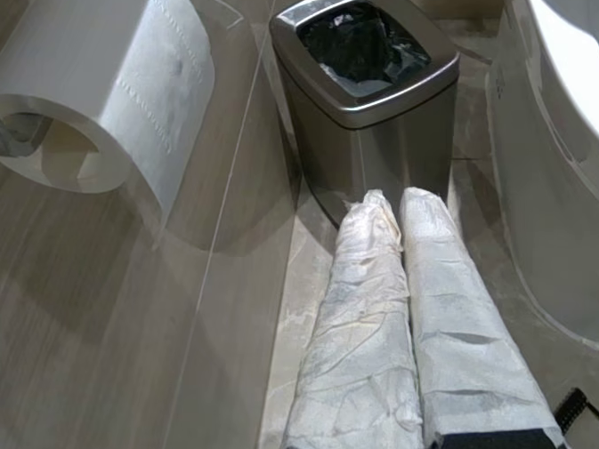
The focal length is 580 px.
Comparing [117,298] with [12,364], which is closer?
[12,364]

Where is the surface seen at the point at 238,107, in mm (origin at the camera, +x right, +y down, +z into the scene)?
(-67, -129, 655)

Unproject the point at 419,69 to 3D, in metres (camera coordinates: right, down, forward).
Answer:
(0.142, -0.183, 0.687)

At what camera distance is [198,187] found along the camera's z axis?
0.546m

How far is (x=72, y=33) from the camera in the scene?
9.63 inches

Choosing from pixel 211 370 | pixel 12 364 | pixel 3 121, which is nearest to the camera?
pixel 3 121

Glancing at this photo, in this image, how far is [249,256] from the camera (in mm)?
690

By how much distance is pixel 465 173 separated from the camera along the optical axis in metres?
0.929

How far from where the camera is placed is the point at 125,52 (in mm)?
250

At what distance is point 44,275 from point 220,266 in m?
0.275

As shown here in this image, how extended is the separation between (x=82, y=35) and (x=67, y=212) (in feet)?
0.438

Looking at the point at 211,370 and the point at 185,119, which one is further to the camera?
the point at 211,370

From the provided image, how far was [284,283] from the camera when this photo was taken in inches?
32.93

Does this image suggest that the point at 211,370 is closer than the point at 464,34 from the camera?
Yes

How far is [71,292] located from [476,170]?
28.55 inches

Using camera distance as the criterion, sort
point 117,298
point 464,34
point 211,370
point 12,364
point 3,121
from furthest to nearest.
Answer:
point 464,34
point 211,370
point 117,298
point 12,364
point 3,121

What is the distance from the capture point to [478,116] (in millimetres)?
992

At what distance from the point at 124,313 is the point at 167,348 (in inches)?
3.06

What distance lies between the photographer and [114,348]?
1.314 feet

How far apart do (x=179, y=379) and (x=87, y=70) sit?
12.71 inches

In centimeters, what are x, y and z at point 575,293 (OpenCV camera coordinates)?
(33.9, 8.5, 69.2)

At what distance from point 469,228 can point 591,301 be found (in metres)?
0.237

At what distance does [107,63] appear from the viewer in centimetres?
24.3
